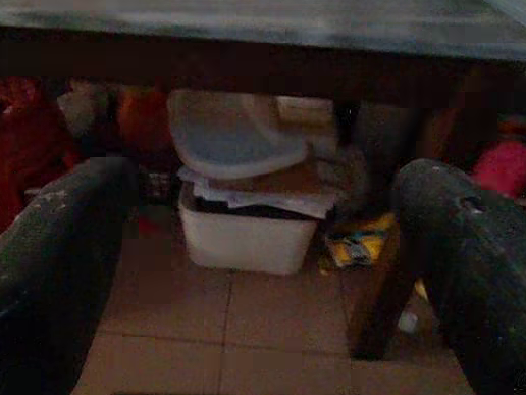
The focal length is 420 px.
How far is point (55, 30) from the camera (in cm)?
43.6
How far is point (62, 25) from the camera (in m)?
0.424
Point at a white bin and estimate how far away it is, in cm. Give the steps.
Pixel: (247, 230)
Edge pixels: (180, 219), (304, 256)
Apparent size = √((304 − 180)² + (256 − 219)²) = 129 px
Actual size ≈ 29.0 cm
Distance from the camera = focal length × actual size ÷ apparent size = 420 × 29.0 ÷ 129 = 94.4 cm
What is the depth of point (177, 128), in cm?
97.4
